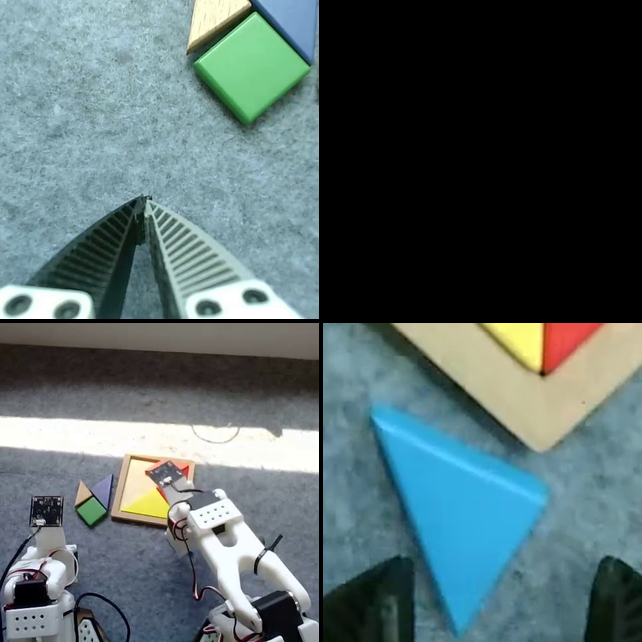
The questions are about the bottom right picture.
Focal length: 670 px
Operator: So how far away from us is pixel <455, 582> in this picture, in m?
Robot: 0.126 meters.
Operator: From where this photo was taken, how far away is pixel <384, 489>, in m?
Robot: 0.127 meters.
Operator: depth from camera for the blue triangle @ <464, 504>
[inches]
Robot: 4.7 inches.
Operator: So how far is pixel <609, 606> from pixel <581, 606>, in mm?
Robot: 25 millimeters.
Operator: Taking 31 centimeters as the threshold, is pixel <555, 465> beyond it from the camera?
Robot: No.
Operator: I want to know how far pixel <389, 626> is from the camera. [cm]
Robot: 11.2 centimeters.
